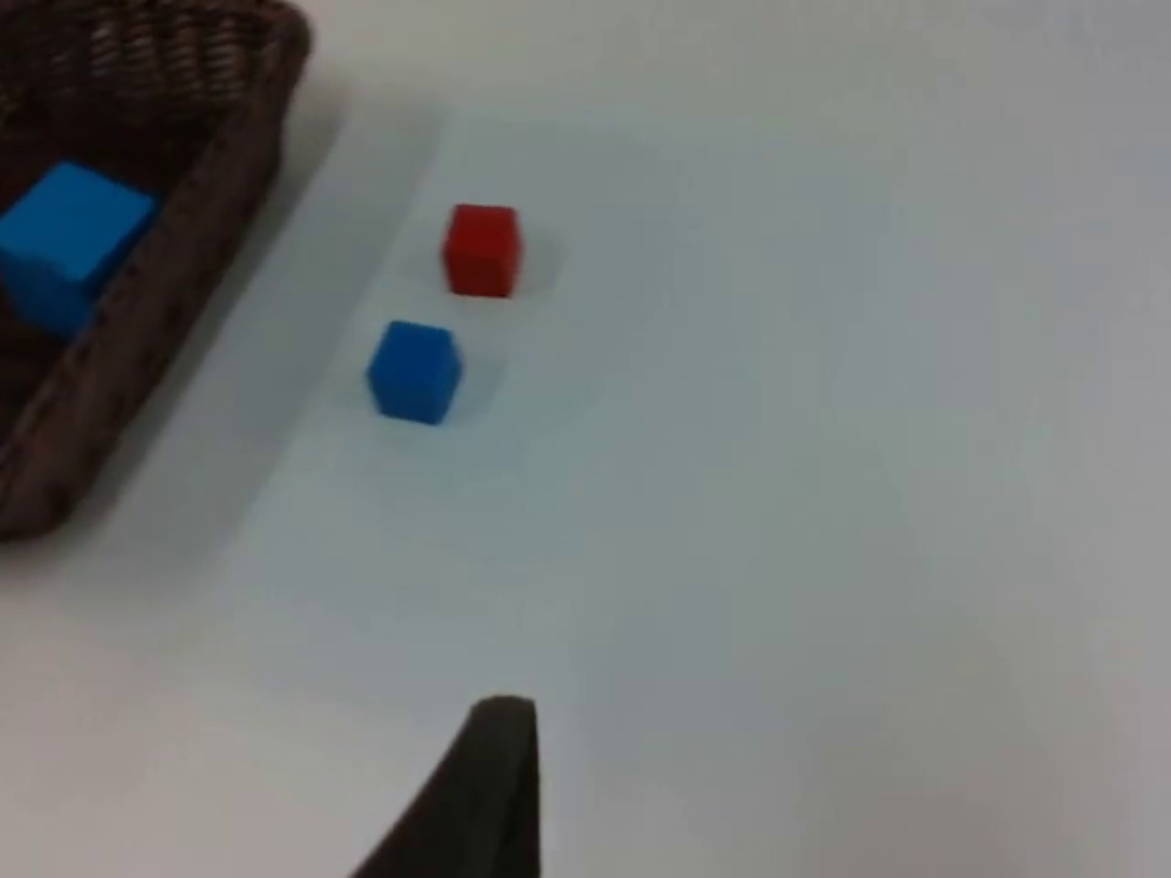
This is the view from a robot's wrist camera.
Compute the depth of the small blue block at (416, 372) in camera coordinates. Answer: Somewhere near 46.1 centimeters.
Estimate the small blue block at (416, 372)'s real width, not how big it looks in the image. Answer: Something like 3.9 centimeters.
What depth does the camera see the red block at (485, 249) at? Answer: Estimated at 49.5 centimeters.
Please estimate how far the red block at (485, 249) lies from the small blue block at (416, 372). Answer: Approximately 7.1 centimeters.
